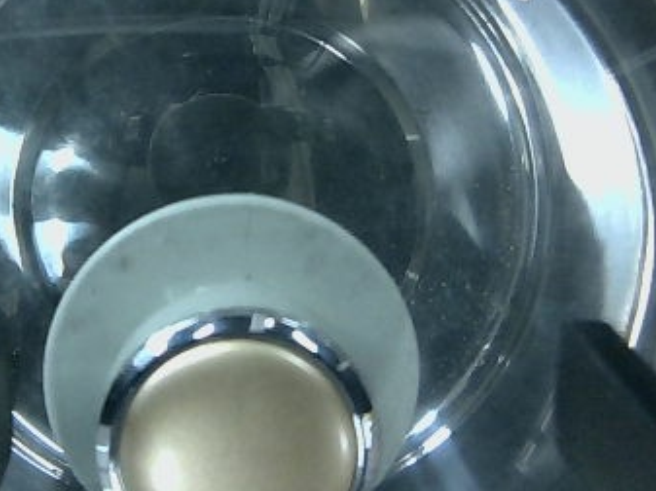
Is the fingertip distance to the beige knob shorter than 38 millimetres? Answer yes or no.
Yes
